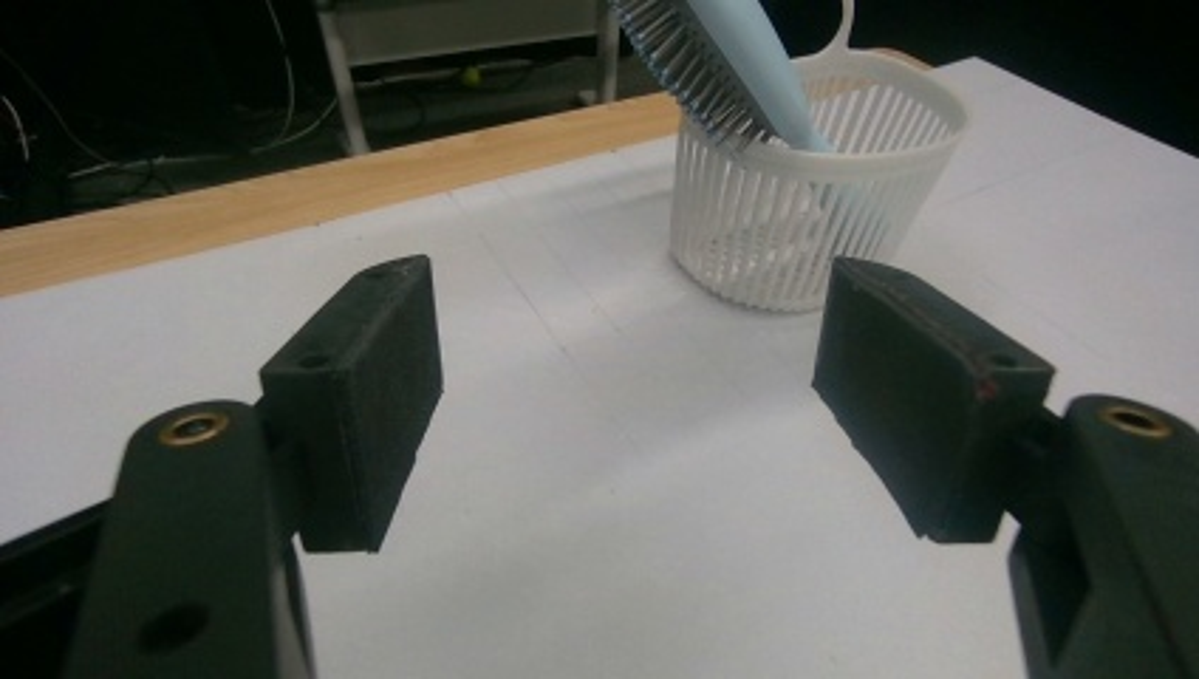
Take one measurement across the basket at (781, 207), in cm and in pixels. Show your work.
Real size: about 15.9 cm
Edges: (712, 292), (884, 53)
Size in pixels = sqrt((884 - 712)^2 + (292 - 53)^2) = 294 px
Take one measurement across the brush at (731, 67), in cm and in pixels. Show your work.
Real size: about 4.2 cm
Edges: (677, 98), (779, 42)
Size in pixels = sqrt((779 - 677)^2 + (98 - 42)^2) = 116 px
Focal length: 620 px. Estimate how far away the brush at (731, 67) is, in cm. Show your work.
Distance from the camera = focal length * real size / size in pixels = 620 * 4.2 / 116 = 22.4 cm
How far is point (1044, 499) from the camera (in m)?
0.07
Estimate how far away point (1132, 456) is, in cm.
6.5
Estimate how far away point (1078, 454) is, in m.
0.07
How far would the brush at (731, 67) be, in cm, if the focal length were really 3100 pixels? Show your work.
Distance from the camera = focal length * real size / size in pixels = 3100 * 4.2 / 116 = 112.2 cm
